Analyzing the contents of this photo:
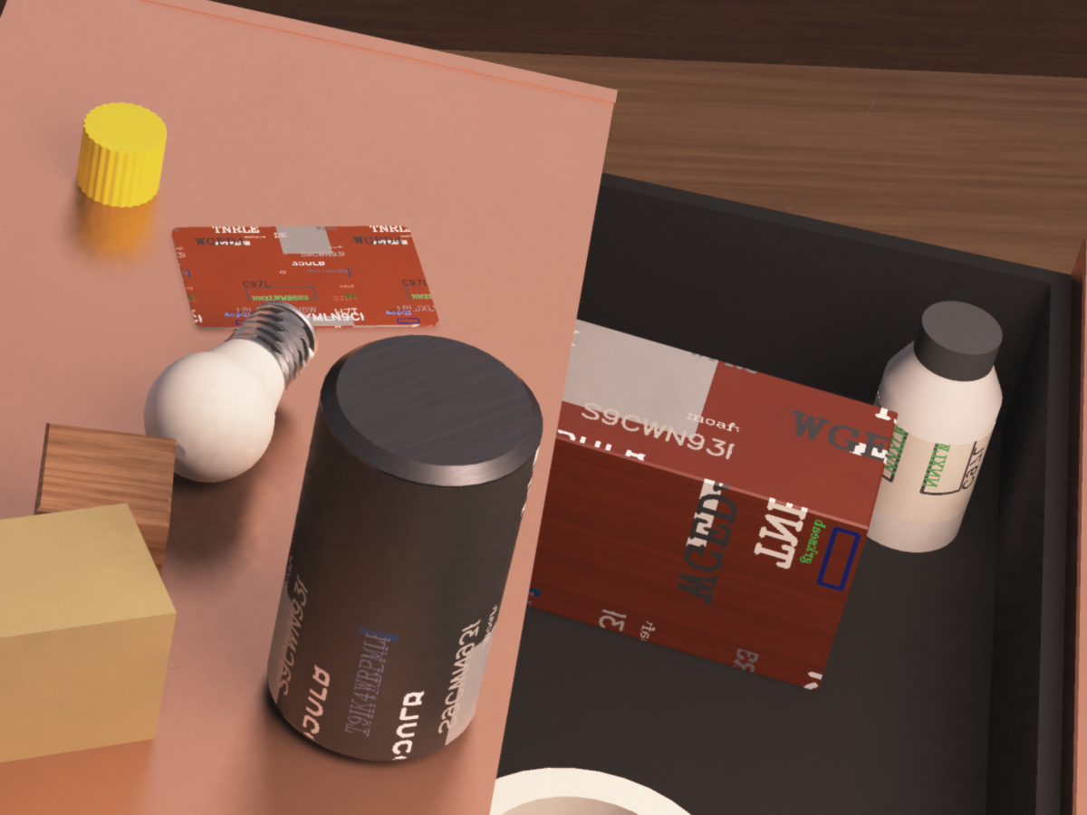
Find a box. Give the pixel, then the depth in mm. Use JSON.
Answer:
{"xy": [706, 504], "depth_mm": 1409}

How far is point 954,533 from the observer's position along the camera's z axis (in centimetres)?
152.5

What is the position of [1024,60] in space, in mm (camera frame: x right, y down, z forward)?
(423, -306, 3582)

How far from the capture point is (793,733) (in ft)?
4.700

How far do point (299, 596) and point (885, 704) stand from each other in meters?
0.311

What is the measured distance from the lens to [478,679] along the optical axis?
1.241 metres

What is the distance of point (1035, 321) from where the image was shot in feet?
5.080

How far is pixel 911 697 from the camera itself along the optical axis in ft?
4.783

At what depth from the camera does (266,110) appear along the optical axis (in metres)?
1.482

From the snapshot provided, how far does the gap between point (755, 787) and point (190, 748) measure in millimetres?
254

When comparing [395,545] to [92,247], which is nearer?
[395,545]

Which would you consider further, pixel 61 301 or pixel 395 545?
pixel 61 301

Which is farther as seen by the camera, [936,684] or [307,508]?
[936,684]

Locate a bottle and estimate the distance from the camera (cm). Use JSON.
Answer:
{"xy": [937, 426], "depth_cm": 147.8}

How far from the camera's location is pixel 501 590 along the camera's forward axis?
1.218 metres

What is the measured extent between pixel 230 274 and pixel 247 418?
11.7 centimetres

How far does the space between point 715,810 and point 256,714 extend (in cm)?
21.4

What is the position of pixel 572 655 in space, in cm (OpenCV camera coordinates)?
(1.0, 8.8, 144.2)

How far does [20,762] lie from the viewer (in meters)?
1.215
